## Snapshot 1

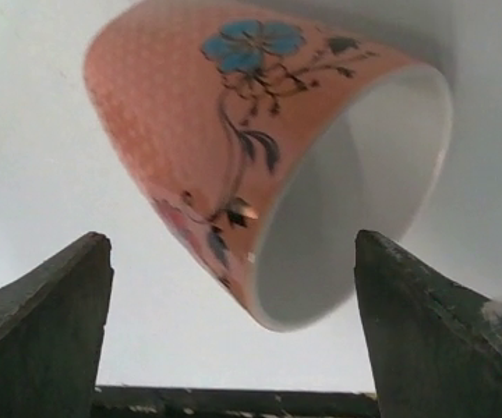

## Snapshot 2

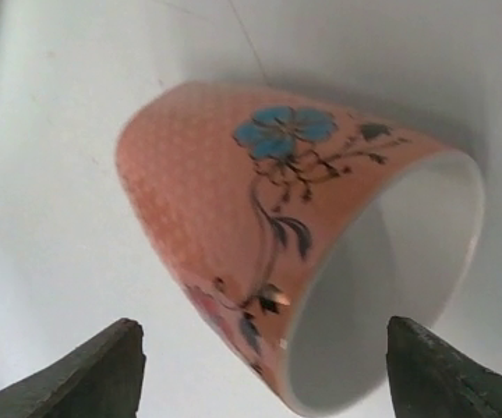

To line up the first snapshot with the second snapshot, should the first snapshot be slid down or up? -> Down
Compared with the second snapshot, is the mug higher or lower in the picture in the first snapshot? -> Higher
